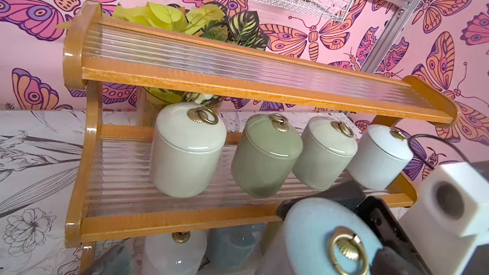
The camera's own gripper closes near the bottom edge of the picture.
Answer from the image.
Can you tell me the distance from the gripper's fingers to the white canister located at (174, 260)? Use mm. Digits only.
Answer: 232
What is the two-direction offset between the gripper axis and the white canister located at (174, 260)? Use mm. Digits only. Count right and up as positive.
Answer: -89, -175
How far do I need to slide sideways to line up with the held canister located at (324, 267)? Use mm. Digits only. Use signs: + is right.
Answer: 42
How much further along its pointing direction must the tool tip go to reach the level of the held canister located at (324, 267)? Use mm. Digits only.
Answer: 31
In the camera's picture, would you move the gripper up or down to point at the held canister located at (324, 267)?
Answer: down
